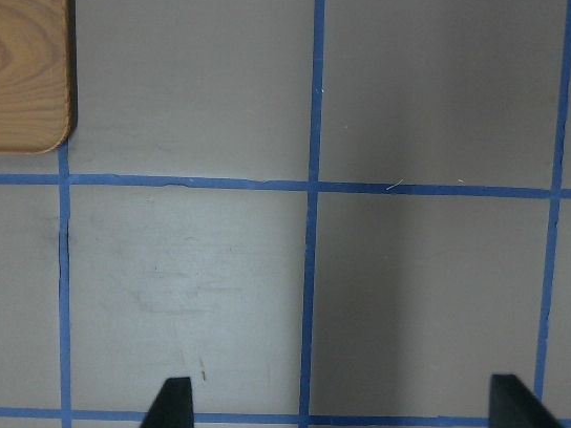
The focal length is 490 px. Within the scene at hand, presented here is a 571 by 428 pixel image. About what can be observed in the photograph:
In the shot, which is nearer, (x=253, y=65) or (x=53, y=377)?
(x=253, y=65)

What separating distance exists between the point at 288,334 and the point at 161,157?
0.215 metres

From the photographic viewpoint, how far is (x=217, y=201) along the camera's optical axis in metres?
0.477

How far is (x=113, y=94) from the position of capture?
469mm

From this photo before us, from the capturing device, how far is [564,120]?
18.27 inches

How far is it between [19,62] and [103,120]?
93 mm

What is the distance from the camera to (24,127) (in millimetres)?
470

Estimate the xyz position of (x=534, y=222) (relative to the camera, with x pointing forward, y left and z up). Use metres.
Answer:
(0.474, -0.248, -0.009)

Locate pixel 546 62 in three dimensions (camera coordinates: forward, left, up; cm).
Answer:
(45.9, -25.2, 14.7)

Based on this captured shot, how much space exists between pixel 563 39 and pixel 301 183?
287 mm

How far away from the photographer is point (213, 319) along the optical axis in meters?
0.489

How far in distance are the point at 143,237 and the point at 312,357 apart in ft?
0.678

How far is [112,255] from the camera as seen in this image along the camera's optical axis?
0.484 metres

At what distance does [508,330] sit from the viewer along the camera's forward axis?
19.12 inches

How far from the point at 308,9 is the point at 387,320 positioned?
12.32 inches

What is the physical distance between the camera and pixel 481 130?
1.529 feet

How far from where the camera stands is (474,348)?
488 millimetres

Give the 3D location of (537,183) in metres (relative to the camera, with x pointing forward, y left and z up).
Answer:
(0.470, -0.249, 0.031)

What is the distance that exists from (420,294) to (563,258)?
0.484 ft

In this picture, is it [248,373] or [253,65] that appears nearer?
[253,65]
